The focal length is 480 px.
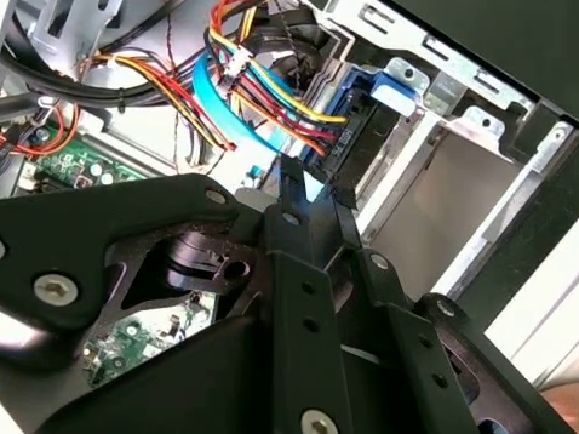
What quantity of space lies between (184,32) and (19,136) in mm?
131

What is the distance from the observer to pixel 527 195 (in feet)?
0.62

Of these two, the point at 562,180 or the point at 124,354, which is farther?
the point at 124,354

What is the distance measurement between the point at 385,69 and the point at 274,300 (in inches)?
4.99

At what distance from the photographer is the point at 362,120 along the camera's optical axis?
0.634ft

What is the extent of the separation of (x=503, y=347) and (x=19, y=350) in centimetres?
42.8

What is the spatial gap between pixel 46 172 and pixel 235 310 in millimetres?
293

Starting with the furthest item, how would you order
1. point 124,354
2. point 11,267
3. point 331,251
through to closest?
1. point 124,354
2. point 331,251
3. point 11,267

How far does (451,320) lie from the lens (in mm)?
117

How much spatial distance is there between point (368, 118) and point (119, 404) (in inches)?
6.21

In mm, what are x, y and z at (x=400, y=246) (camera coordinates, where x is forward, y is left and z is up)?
(324, -74, -20)

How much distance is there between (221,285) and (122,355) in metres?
0.33

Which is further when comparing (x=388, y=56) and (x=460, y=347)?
(x=388, y=56)

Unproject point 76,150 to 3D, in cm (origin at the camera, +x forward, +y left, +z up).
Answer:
(34.1, 15.3, 4.7)

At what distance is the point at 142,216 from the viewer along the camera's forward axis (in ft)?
0.30

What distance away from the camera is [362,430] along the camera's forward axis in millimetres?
75

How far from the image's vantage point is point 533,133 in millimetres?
181

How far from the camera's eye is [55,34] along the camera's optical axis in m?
0.27

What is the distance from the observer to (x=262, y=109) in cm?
18.2

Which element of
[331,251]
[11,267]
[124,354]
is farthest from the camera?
[124,354]

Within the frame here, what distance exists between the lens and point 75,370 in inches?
2.75

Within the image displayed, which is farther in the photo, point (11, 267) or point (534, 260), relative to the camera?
point (534, 260)

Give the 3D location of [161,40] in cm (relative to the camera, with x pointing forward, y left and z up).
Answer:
(32.9, 8.8, 12.1)
